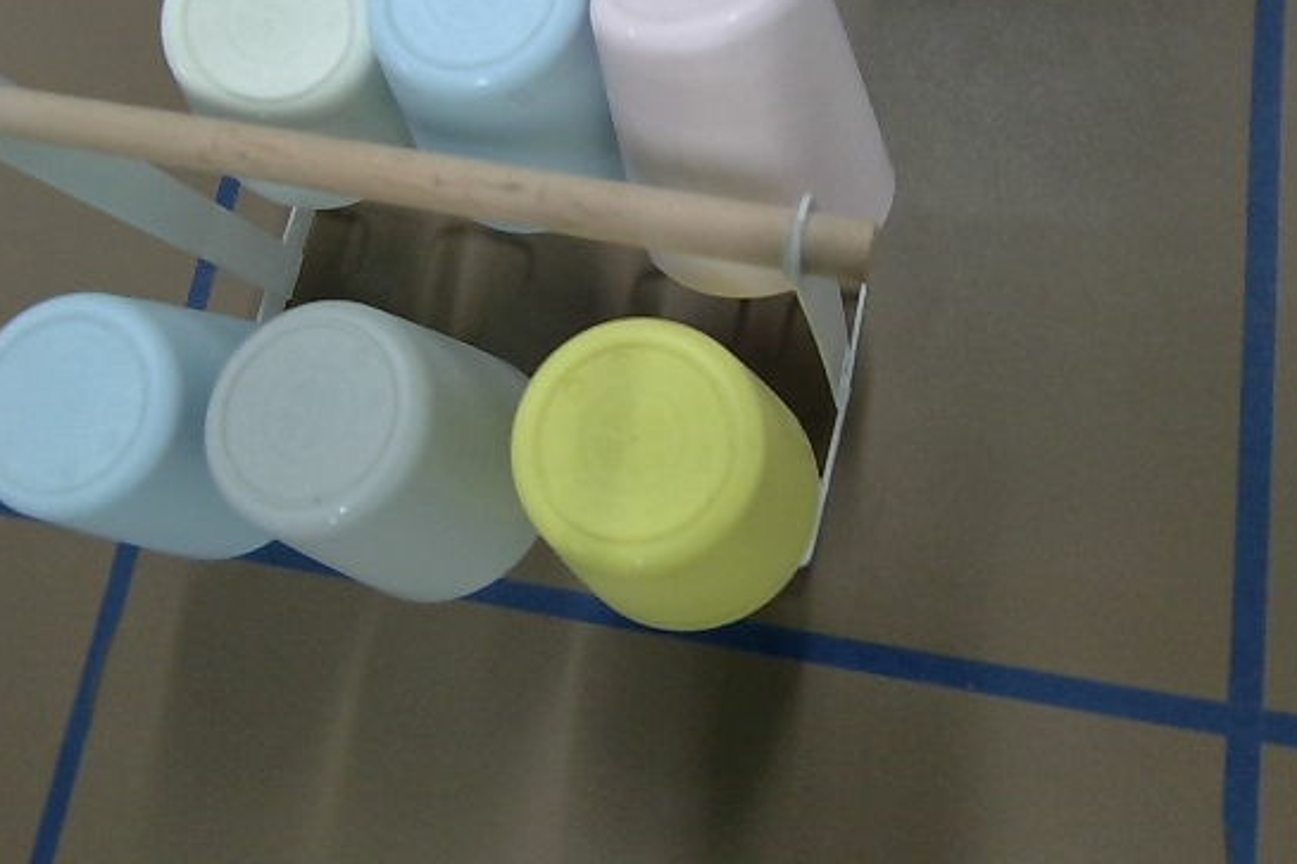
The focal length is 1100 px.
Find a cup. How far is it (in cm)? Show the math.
Position in the image: (86, 398)
Endpoints: (103, 537), (148, 301)
Size in the image = sqrt((148 - 103)^2 + (537 - 301)^2) = 240 px
Actual size: about 6.0 cm
Distance = focal length * actual size / size in the image = 1100 * 6.0 / 240 = 27.5 cm
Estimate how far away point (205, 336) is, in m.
0.286
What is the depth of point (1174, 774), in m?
0.337
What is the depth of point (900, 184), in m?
0.406
